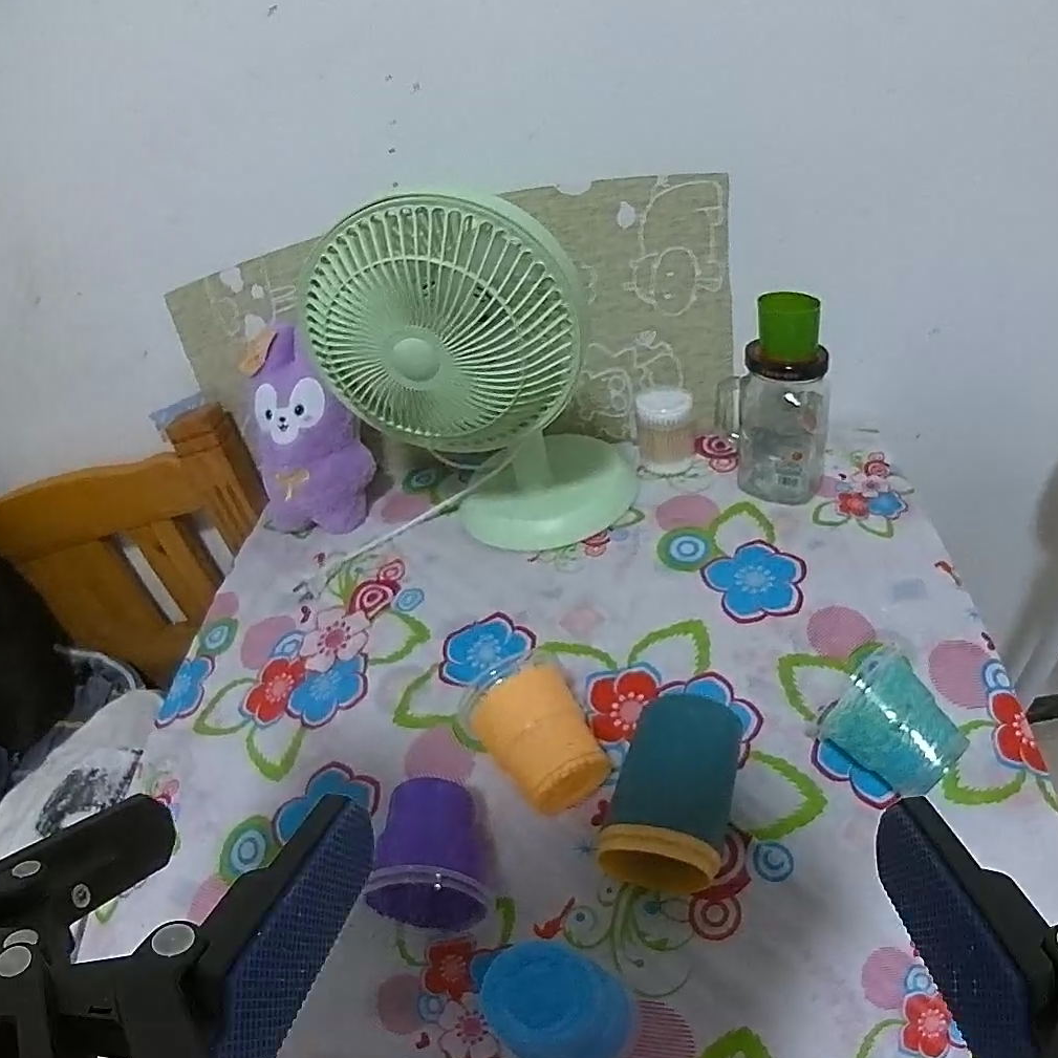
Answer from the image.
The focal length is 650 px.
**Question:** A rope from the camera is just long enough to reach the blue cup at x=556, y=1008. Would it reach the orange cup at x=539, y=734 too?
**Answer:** No

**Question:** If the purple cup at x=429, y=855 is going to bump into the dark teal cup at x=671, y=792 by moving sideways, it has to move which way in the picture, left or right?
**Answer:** Right

